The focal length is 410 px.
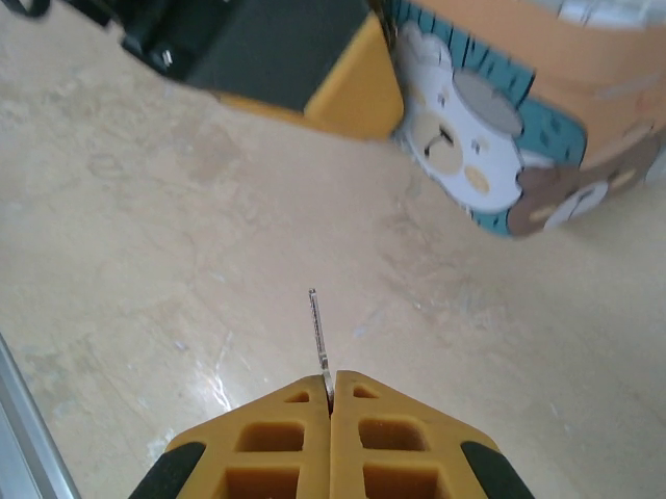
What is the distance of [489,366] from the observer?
0.644 feet

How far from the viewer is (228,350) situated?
0.238m

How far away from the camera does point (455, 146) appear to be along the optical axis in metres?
0.144

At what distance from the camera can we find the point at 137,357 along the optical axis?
25.5 cm

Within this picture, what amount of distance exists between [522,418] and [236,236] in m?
0.188

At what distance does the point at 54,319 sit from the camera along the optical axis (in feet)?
0.932

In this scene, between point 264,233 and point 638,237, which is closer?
point 638,237

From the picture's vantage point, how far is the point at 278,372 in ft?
0.739

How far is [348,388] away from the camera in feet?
0.275

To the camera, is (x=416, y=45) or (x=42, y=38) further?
(x=42, y=38)

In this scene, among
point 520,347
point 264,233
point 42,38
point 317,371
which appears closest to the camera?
point 520,347

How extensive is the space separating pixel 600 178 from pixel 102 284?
29.3cm

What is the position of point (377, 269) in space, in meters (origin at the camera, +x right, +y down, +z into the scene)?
(0.026, 0.013, 0.229)

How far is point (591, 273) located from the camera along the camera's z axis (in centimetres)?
19.7

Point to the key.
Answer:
[317,331]

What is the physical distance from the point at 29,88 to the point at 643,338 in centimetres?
51.4

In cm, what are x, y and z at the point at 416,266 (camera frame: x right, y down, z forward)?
(4.7, 1.1, 22.3)

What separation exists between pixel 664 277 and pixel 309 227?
0.592 feet
